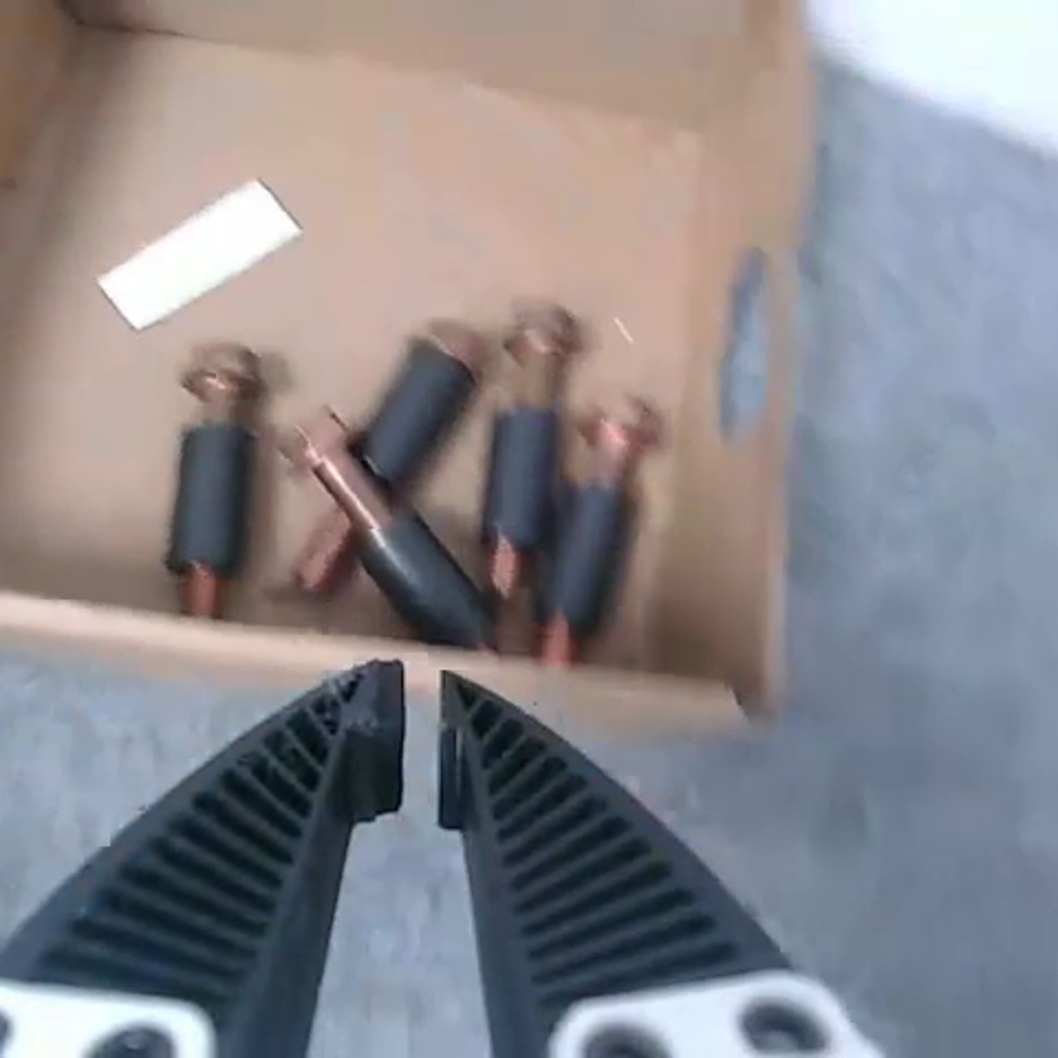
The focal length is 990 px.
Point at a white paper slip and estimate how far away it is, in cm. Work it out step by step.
Position in the image: (201, 252)
Opposite edges: (116, 306), (280, 203)
Apparent span = sqrt((280 - 116)**2 + (306 - 203)**2) = 194 px
Actual span ~ 5.3 cm
Distance = focal length * actual span / apparent span = 990 * 5.3 / 194 = 27.0 cm
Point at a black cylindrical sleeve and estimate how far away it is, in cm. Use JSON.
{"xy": [523, 468], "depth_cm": 24.0}
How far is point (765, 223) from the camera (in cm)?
24.1
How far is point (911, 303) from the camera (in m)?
0.29
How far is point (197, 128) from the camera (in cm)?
27.9
